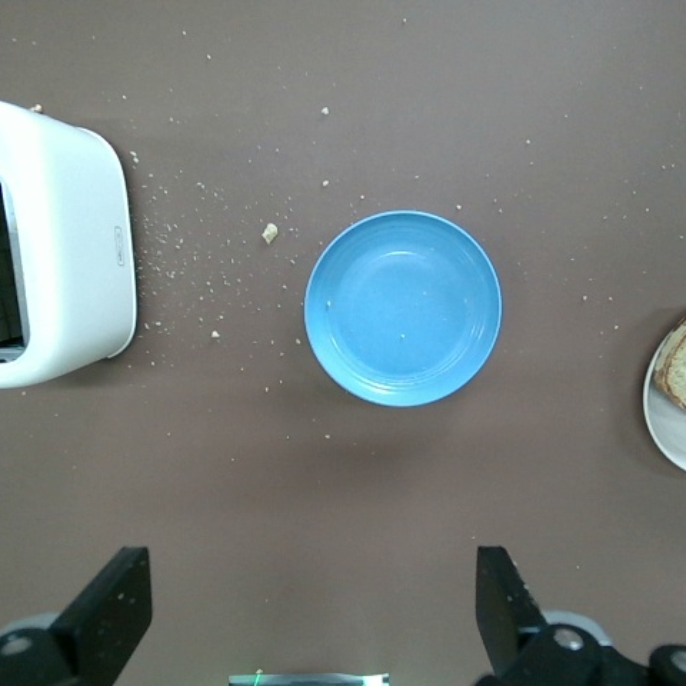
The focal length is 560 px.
Query: In an image editor, if I drag the white toaster horizontally until it overlaps the gripper, which direction, right or left, do I drag?
Result: right
Query: Left or right: which direction should I push the white toaster to close its gap with the photo's centre line?
Result: right
